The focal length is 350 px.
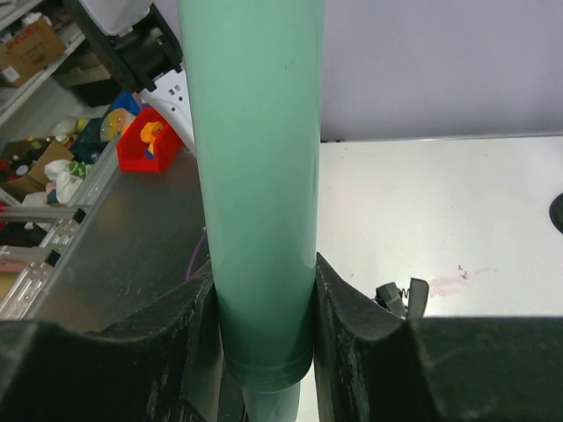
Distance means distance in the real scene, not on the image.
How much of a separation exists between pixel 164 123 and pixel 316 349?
914 millimetres

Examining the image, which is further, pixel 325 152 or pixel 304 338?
pixel 325 152

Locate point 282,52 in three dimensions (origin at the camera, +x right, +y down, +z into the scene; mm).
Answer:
(0, -35, 75)

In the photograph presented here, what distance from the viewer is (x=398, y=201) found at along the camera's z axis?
647 mm

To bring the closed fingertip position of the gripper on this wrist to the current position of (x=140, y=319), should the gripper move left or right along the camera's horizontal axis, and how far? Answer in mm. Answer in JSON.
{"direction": "left", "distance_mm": 27}

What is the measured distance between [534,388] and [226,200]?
0.237ft

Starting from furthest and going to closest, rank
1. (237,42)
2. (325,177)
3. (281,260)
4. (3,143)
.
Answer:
(3,143) > (325,177) > (281,260) > (237,42)

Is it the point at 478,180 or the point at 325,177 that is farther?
the point at 325,177

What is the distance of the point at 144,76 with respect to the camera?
45.4cm

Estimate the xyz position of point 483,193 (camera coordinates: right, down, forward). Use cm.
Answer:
(35.7, -3.4, 61.3)

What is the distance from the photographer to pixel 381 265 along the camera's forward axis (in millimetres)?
578

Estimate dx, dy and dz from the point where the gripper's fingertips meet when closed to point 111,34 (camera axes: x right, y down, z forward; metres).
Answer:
(-0.204, -0.236, 0.266)

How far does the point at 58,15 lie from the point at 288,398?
276.9cm

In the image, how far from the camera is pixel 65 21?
2.17 metres

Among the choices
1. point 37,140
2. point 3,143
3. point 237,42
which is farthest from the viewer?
point 37,140

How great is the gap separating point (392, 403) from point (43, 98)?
2826mm

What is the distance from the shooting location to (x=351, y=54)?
0.66 m

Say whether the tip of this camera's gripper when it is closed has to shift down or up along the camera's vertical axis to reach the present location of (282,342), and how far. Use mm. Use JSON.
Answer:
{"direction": "down", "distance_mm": 21}

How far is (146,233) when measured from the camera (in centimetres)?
74.7

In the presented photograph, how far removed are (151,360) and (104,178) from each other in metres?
0.97

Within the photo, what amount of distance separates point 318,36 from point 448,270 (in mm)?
547

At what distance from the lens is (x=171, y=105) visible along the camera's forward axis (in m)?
0.48

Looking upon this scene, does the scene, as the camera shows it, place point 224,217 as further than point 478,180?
No

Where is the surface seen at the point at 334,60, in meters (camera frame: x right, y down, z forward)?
(0.100, -0.299, 0.672)

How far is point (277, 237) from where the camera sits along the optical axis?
3.66 inches

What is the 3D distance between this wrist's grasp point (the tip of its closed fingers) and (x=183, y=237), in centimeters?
60.1

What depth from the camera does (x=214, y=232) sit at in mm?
97
